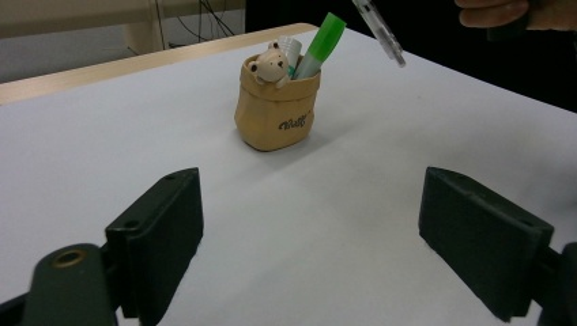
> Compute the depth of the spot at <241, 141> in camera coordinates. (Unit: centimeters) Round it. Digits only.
31
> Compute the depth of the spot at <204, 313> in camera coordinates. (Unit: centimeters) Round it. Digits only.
18
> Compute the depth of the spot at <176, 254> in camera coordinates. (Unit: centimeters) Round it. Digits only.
8
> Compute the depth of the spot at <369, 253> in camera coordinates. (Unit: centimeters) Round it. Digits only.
23
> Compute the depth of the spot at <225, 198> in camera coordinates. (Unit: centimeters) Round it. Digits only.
25
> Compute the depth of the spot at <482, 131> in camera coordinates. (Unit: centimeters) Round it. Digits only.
39
